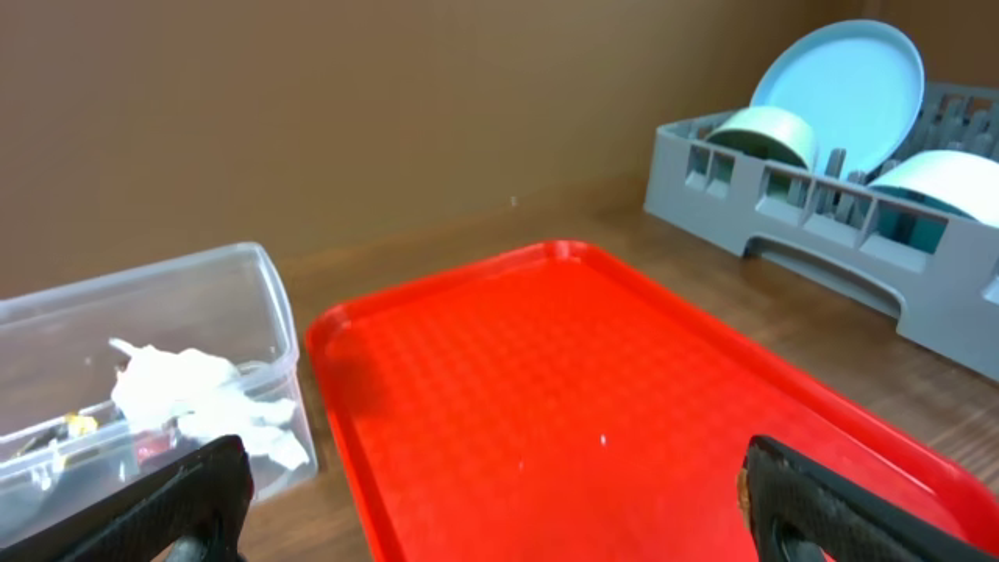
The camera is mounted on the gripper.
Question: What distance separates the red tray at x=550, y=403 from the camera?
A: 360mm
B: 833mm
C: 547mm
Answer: A: 360mm

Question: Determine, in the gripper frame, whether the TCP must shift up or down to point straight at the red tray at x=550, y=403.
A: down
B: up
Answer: A: down

